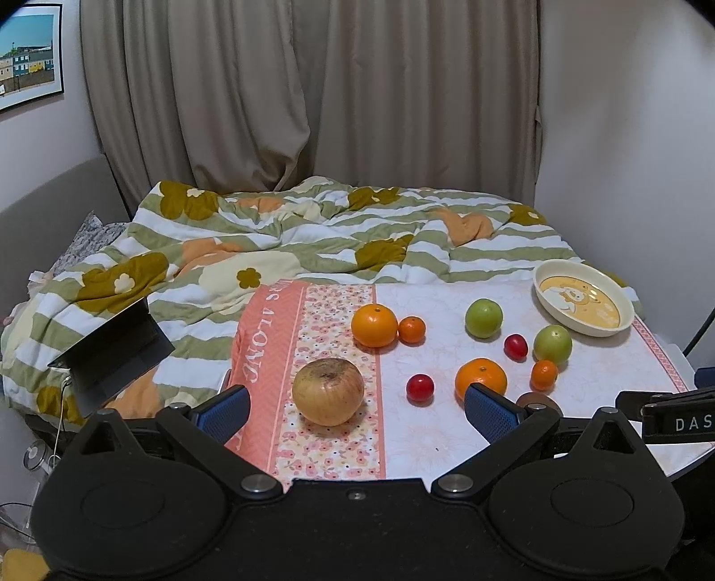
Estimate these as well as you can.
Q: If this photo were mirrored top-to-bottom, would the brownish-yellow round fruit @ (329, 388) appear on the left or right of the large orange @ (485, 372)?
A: left
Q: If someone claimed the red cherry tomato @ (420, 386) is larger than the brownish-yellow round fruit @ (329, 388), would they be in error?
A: yes
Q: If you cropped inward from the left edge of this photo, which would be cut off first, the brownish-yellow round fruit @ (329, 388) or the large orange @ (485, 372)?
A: the brownish-yellow round fruit
